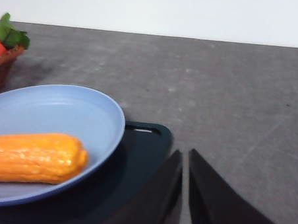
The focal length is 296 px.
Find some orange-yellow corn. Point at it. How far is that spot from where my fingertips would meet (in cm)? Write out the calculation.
Where the fingertips would meet: pixel (186, 158), depth ≈ 12.3 cm
Orange-yellow corn: pixel (26, 158), depth ≈ 27.3 cm
Forward = object depth - fingertip depth = 27.3 - 12.3 = 15.0 cm
Right of the fingertips ≈ -14.5 cm
Down from the fingertips ≈ 3.6 cm
Distance = √(forward² + right² + down²) = √(15.0² + (-14.5)² + 3.6²) = 21.2 cm
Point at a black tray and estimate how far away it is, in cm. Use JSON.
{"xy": [135, 157], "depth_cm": 33.6}
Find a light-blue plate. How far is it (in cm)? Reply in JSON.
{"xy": [53, 111], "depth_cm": 39.4}
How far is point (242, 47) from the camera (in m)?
0.685
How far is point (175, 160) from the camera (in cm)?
10.7
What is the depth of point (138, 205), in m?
0.079
